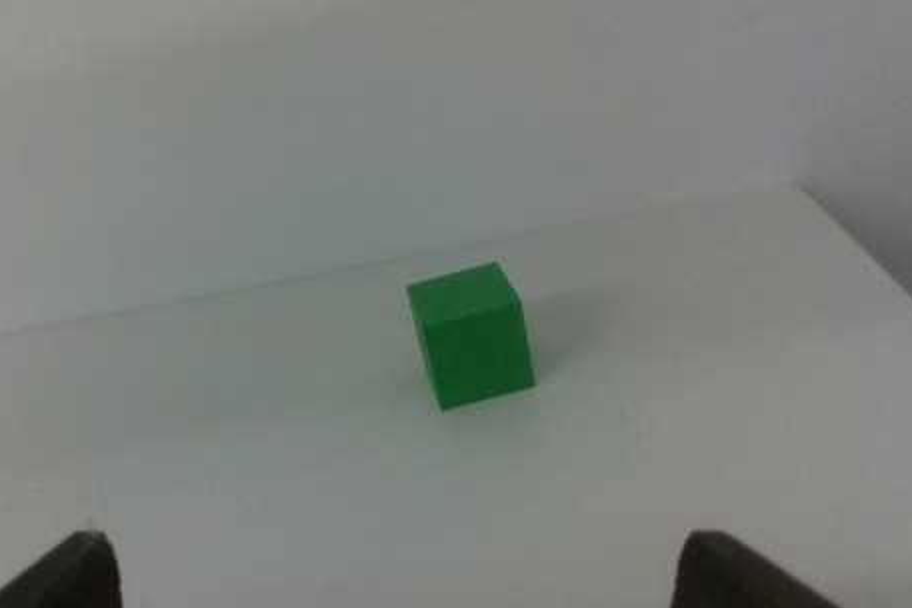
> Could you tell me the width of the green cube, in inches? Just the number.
1.9
